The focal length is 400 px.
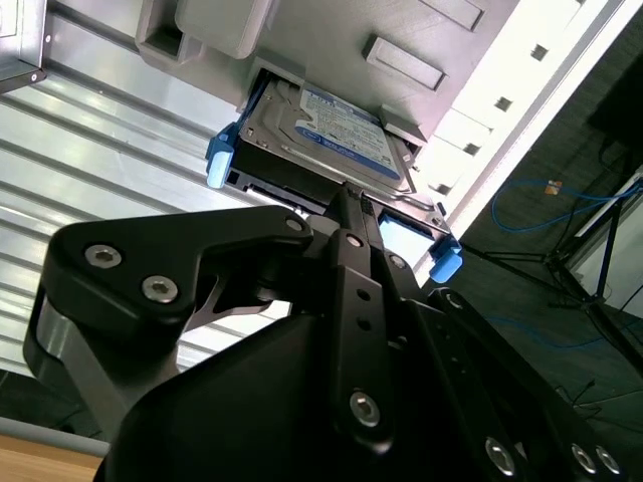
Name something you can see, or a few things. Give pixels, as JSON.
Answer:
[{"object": "loose blue cable", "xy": [541, 183]}]

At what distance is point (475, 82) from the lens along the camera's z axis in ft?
0.951

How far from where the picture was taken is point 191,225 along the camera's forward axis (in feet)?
0.309

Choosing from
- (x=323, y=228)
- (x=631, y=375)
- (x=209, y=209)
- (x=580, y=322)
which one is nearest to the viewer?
(x=323, y=228)

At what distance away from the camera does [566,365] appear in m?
1.654

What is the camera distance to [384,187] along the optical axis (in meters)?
0.181

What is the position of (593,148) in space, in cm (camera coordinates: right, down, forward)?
(79.0, -26.3, 114.0)

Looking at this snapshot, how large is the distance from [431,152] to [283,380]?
0.926 ft

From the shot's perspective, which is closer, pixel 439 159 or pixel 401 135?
pixel 401 135

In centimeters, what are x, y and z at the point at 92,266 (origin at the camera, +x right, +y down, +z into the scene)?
(-4.1, 0.5, 7.1)

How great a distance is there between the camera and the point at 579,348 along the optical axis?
1.604m

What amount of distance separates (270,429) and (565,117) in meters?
1.289

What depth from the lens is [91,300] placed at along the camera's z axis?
6.9 cm

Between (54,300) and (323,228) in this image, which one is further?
(323,228)

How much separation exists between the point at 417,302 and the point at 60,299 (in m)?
0.078

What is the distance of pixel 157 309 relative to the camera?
0.070 metres

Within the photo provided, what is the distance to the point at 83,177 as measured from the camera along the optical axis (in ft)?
1.090

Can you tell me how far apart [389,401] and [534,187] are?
52.08 inches
